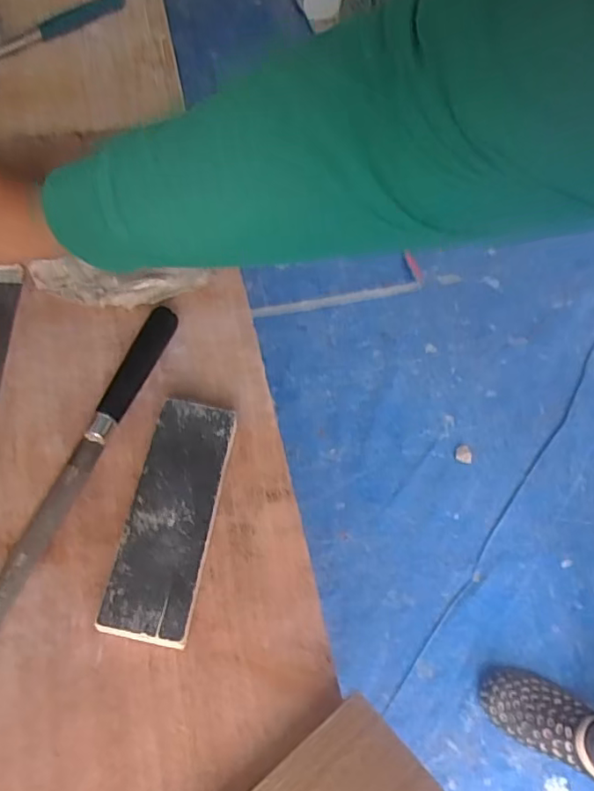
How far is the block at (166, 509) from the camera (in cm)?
41.9
